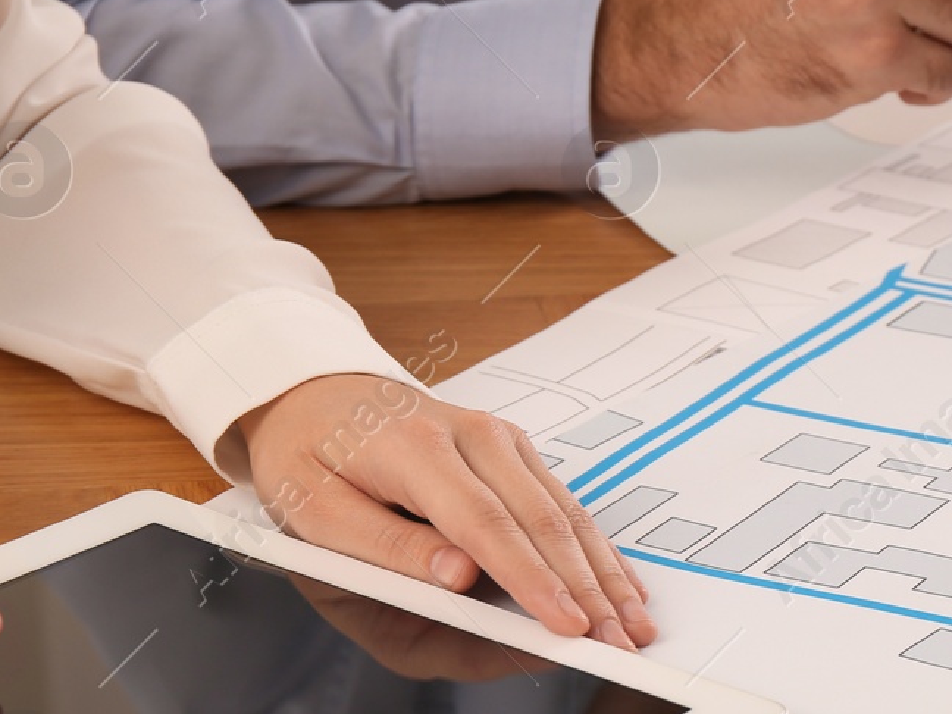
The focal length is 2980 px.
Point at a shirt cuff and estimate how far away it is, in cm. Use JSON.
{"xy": [259, 363], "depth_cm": 96.2}
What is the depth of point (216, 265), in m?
1.003
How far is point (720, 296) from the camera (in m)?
1.083
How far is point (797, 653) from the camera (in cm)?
86.3
